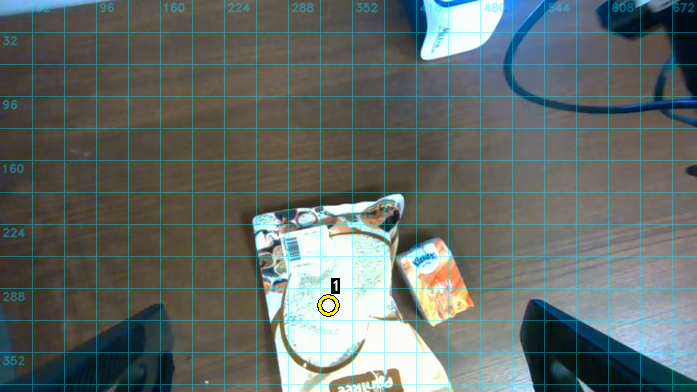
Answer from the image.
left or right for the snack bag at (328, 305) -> Left, as far as I can tell.
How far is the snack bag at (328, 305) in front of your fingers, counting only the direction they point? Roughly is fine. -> Close to 19 cm.
